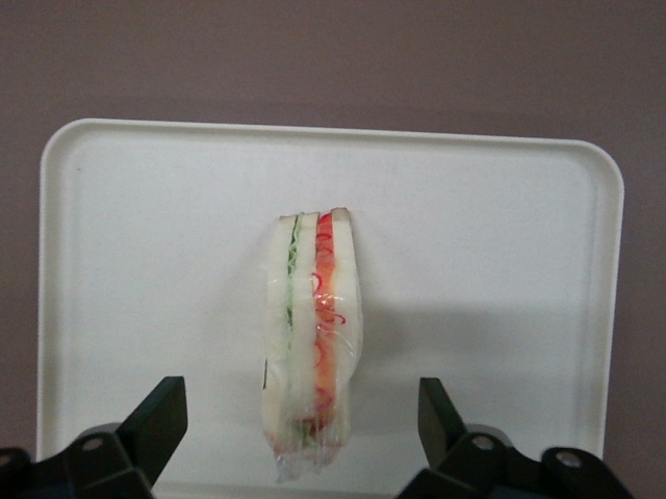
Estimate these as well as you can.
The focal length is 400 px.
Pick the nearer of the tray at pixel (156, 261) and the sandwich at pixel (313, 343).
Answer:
sandwich
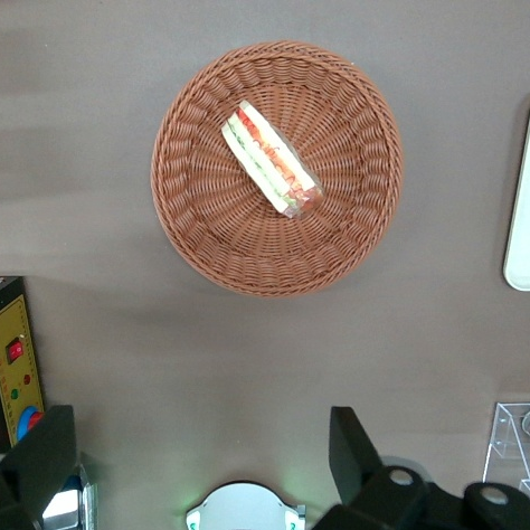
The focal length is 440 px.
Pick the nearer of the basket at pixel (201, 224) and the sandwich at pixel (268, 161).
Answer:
sandwich
